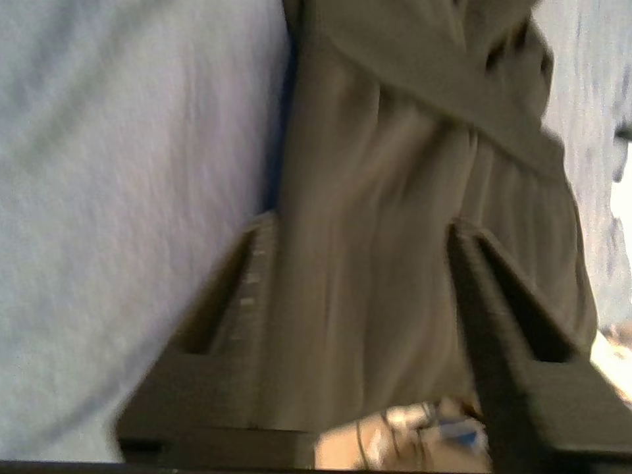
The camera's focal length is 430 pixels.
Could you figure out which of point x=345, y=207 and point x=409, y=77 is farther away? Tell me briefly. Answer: Between point x=409, y=77 and point x=345, y=207, the one that lies farther from the camera is point x=409, y=77.
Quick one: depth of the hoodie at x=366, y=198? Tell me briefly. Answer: From the lens, the hoodie at x=366, y=198 is about 26.3 cm away.
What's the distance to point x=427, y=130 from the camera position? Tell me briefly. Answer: Point x=427, y=130 appears at a camera distance of 31.3 cm.
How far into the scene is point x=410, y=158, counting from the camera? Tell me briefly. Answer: Seen from the camera, point x=410, y=158 lies at a depth of 29.6 cm.
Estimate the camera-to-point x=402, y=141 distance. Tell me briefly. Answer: The z-distance from the camera to point x=402, y=141 is 29.0 cm.
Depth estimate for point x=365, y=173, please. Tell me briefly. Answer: The distance from the camera to point x=365, y=173 is 25.9 cm.
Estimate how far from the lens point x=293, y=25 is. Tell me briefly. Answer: Point x=293, y=25 sits 23.1 cm from the camera.
